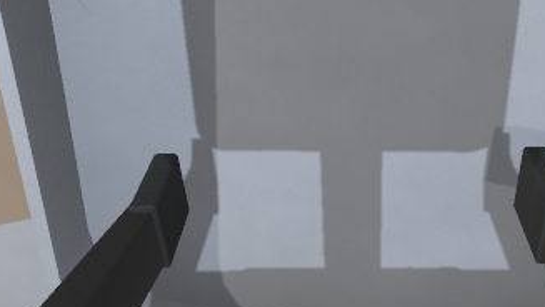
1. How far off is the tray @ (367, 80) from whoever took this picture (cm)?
16.1 centimeters
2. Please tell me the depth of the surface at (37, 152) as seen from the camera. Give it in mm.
166 millimeters
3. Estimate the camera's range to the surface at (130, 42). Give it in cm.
16.4 centimeters
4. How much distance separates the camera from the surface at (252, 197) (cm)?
19.2 centimeters
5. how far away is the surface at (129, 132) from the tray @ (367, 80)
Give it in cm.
7.6 centimeters
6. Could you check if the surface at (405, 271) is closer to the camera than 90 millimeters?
nope
